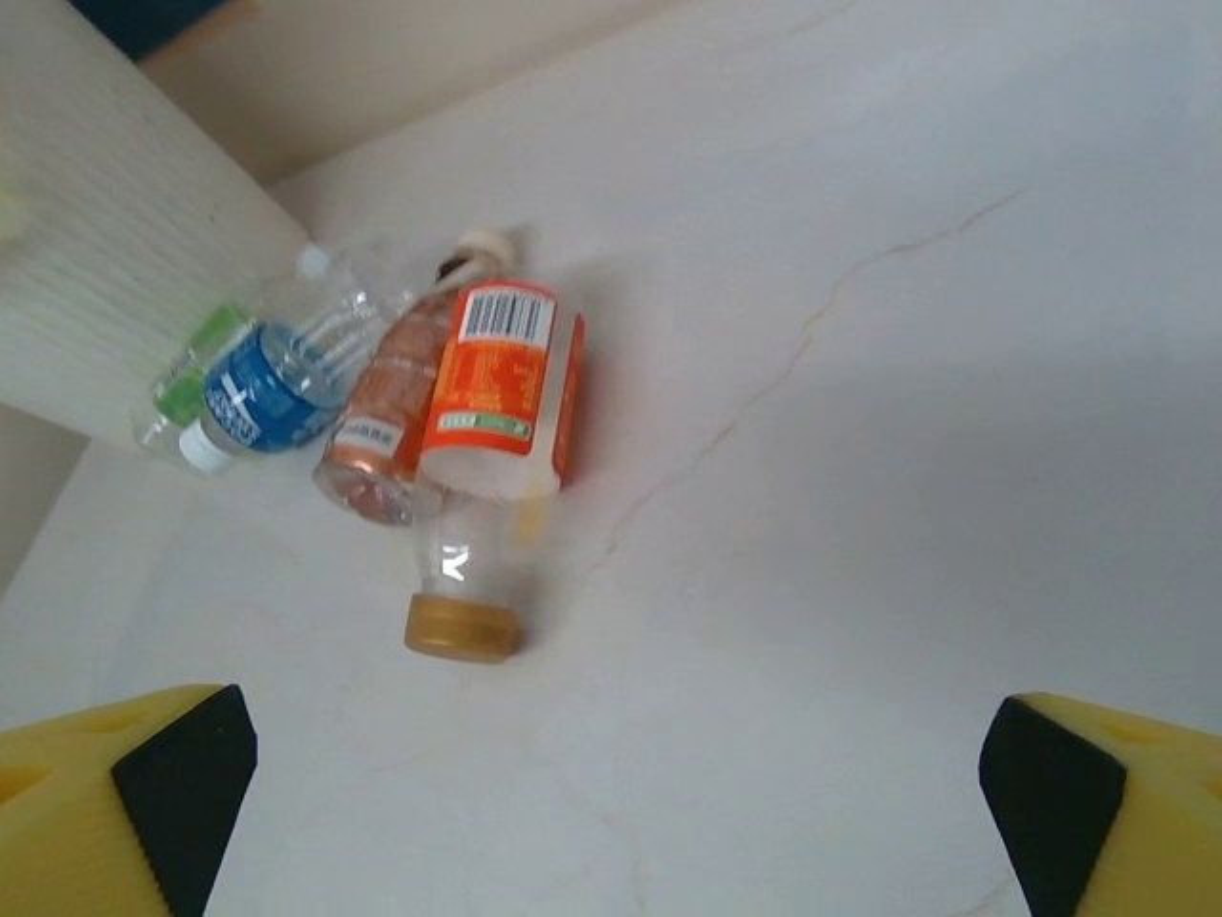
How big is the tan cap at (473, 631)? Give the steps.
Actual size ≈ 4.1 cm
Edge pixels: (407, 621), (518, 639)
Size in the image = √((518 − 407)² + (639 − 621)²) = 112 px
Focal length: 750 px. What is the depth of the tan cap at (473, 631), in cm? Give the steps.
Distance from the camera = focal length × actual size ÷ size in the image = 750 × 4.1 ÷ 112 = 27.5 cm
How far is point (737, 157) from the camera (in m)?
0.36
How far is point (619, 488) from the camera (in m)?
0.31
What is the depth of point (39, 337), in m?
0.43
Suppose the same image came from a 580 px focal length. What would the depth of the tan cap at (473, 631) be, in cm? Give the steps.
Distance from the camera = focal length × actual size ÷ size in the image = 580 × 4.1 ÷ 112 = 21.2 cm
